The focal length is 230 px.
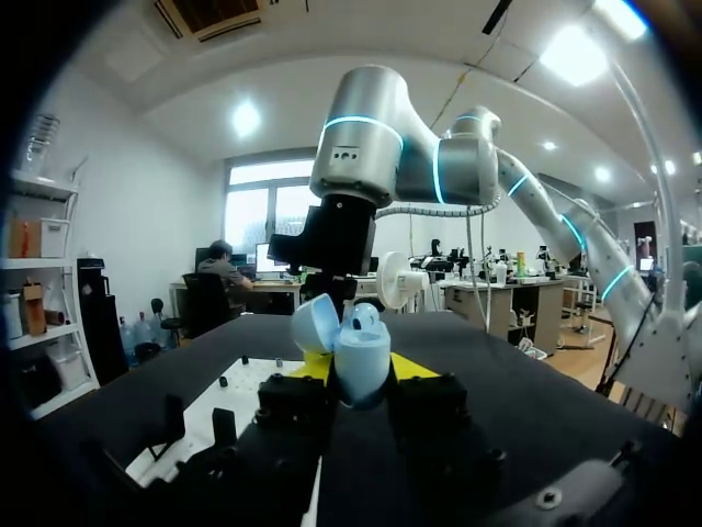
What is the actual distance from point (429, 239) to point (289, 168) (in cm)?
209.7

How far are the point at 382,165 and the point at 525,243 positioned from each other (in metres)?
3.40

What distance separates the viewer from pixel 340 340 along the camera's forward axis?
9.0cm

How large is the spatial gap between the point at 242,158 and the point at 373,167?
3427mm

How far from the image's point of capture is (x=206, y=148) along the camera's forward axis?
221.0 cm

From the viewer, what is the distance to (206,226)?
102.99 inches

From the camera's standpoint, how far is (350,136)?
205 millimetres

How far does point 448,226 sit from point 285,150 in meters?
2.39

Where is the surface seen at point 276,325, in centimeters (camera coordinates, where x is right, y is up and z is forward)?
(-22.7, -15.5, 58.0)

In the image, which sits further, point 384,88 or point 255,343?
point 255,343

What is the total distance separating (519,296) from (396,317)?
144.2 cm

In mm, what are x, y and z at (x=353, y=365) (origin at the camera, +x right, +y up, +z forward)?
(-3, -39, 86)

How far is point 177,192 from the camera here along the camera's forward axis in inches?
78.94

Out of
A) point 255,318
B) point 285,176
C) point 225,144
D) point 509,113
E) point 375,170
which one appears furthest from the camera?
point 285,176

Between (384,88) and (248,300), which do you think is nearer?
(384,88)

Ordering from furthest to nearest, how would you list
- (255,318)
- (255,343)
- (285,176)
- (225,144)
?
(285,176) > (225,144) > (255,318) > (255,343)

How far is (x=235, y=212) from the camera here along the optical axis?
9.418 feet

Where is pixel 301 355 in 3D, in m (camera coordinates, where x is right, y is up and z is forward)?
(-0.106, -0.154, 0.378)

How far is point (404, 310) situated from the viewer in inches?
50.30

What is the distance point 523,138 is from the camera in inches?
79.13

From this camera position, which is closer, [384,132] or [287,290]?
[384,132]

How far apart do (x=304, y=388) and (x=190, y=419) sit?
20.6cm

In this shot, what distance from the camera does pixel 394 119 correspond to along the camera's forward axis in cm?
21.9
